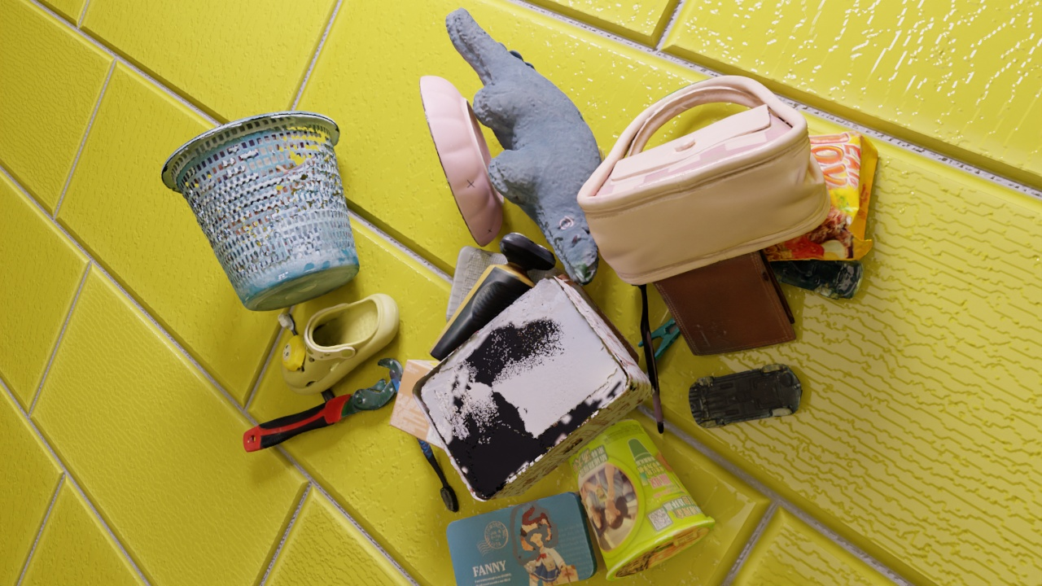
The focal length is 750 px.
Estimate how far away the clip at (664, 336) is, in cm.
75.4
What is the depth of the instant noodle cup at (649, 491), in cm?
71.2
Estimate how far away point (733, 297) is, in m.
0.66
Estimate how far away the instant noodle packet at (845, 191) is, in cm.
66.8
